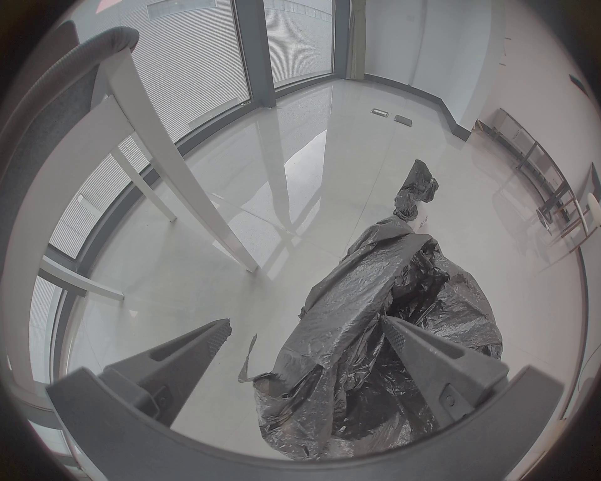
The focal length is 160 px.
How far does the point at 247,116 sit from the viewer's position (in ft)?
2.803

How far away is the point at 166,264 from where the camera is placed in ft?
1.324

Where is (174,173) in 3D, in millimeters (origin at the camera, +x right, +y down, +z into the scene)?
(-127, -69, 132)

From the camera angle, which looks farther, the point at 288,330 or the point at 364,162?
the point at 364,162

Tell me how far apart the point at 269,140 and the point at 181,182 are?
66.9 cm

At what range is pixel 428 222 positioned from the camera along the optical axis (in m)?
0.434

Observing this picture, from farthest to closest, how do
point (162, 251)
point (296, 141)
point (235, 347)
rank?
point (296, 141)
point (162, 251)
point (235, 347)

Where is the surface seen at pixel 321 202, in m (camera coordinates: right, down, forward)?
(0.065, -0.119, 0.483)

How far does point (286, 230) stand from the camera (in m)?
0.442

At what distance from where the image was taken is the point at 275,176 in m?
0.547

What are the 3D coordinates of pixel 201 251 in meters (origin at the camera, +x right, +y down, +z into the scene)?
(-0.283, 0.029, 0.421)

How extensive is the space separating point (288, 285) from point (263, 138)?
695mm

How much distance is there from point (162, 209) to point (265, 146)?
0.489 meters

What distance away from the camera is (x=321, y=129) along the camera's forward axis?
28.11 inches

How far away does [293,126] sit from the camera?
74.1 centimetres

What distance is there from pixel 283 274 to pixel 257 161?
472mm

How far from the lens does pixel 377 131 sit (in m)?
0.711

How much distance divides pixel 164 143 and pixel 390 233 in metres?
0.207

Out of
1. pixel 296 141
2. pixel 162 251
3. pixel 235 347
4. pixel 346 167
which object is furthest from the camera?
pixel 296 141

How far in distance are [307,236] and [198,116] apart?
94.5cm

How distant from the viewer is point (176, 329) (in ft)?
1.043

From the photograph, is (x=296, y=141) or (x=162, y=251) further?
(x=296, y=141)
